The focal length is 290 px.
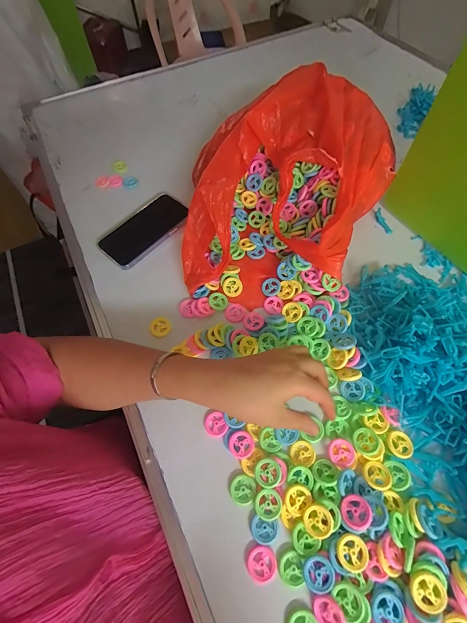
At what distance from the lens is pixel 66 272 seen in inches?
43.81

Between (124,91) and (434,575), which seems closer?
(434,575)

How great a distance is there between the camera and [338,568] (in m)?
0.28

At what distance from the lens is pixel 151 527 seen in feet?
1.02

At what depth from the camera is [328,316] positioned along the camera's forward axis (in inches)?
15.64

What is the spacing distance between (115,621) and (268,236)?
481 mm

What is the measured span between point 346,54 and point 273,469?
1090 millimetres

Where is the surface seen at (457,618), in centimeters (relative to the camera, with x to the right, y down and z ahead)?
(20.2, 27.7, 25.9)

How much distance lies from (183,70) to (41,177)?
0.52 meters

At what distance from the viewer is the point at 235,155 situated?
42.1cm

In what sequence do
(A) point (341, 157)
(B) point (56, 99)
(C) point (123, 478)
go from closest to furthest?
1. (C) point (123, 478)
2. (A) point (341, 157)
3. (B) point (56, 99)

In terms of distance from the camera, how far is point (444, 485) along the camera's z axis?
31.8 cm

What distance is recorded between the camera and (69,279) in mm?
1106

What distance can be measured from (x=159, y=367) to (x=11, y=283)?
116.8 centimetres

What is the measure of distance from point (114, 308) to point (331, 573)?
0.42 metres

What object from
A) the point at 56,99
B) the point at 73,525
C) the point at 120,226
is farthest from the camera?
the point at 56,99

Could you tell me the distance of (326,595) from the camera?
27.2cm

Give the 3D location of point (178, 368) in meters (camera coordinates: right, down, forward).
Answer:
(-0.057, 0.059, 0.298)

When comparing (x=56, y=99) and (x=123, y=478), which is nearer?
(x=123, y=478)

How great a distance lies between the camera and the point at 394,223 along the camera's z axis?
19.41 inches

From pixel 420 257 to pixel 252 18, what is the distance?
2.49 m

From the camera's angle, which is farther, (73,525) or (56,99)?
(56,99)

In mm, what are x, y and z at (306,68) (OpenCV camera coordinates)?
(119, -397, 469)
